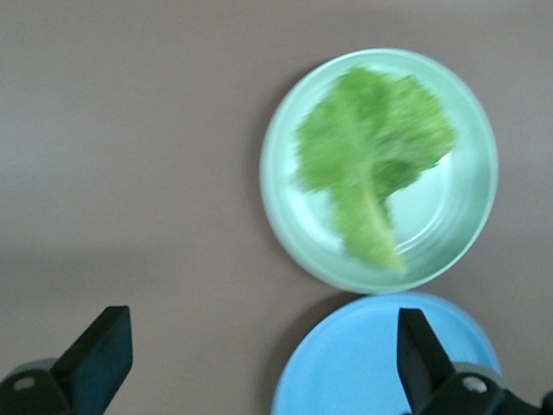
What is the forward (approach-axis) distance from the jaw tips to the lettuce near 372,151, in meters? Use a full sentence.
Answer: In the gripper's forward direction, the gap from the tips to the lettuce near 372,151 measures 0.210 m.
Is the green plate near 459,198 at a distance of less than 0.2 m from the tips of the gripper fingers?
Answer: Nope
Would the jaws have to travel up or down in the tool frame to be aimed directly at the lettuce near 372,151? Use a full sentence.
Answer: For pointing at the lettuce near 372,151, the required vertical shift in the gripper's frame is up.
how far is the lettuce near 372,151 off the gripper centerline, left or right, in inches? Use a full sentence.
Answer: The side-to-side move that centers the gripper on the lettuce near 372,151 is 2.9 in right.
